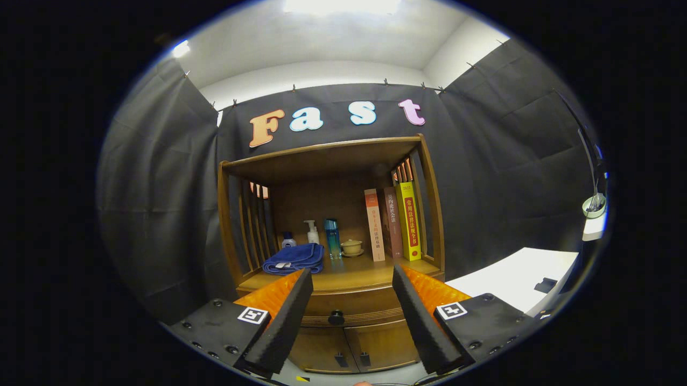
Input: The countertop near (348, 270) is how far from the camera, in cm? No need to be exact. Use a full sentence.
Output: From where the picture was taken, the countertop near (348, 270) is about 49 cm away.
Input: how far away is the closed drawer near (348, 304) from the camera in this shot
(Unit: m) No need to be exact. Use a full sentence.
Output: Relative to the camera, the closed drawer near (348, 304) sits at a depth of 0.34 m.
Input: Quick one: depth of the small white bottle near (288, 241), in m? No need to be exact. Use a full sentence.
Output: In camera coordinates, the small white bottle near (288, 241) has a depth of 0.69 m.
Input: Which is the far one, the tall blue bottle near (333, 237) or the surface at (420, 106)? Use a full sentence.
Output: Between the surface at (420, 106) and the tall blue bottle near (333, 237), the one that lies farther from the camera is the surface at (420, 106).
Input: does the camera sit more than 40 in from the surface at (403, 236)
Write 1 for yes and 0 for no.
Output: 0
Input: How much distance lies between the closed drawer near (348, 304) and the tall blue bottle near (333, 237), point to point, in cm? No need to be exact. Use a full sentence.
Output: The distance separating the closed drawer near (348, 304) and the tall blue bottle near (333, 237) is roughly 36 cm.
